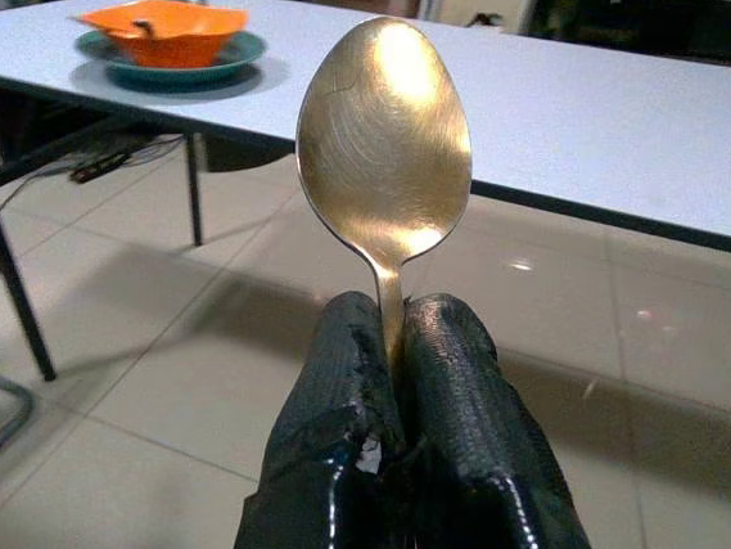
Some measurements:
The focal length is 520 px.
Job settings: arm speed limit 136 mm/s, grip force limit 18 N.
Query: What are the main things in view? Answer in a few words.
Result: Spoon, black gripper fingers, orange bowl, teal plate, white table, tiled floor
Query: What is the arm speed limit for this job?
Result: 136 mm/s
Query: distance from camera to the spot at pixel (x=145, y=435) (inches)? Tell me briefly.
Result: Close to 36.7 in.
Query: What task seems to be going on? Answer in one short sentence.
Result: The gripper is holding up a spoon near a table, perhaps to place it there.
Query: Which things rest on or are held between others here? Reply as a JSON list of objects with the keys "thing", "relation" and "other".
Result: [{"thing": "orange bowl", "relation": "on", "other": "teal plate"}, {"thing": "teal plate", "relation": "on", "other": "white table"}, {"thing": "spoon", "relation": "held between", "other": "black gripper fingers"}]
Query: Work out how much farther the spot at pixel (x=528, y=189) lies from the camera than the gold spoon near (x=382, y=147) does. (in inches) Tell me briefly.
Result: Estimated 12.3 in.
